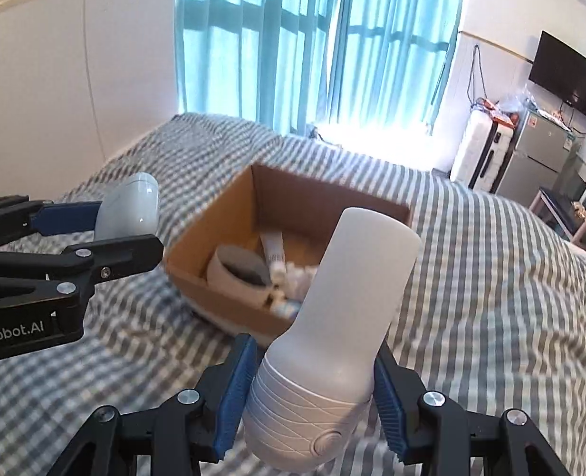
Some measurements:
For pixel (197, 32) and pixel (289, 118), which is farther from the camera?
Pixel (289, 118), I'd say.
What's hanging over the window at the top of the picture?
Blue curtains are hanging there.
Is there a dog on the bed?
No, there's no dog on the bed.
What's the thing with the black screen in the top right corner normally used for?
It's a screen, normally used for watching video or showing a display.
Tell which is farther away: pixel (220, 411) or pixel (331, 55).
I'd go with pixel (331, 55).
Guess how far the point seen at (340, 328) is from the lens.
Depth: 9.2 cm.
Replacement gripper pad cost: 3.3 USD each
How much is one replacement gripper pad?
3.3 USD
